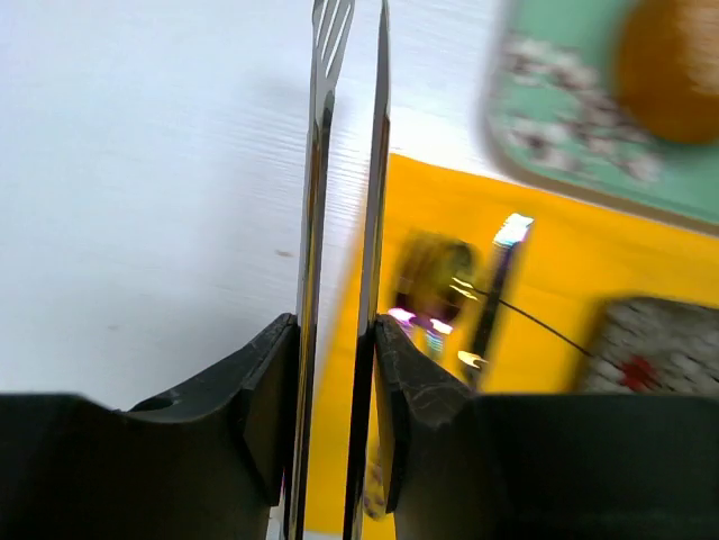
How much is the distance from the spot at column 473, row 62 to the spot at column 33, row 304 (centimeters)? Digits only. 32.9
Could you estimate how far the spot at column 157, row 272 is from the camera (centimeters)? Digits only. 28.6
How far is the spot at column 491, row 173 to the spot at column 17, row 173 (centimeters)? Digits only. 30.7
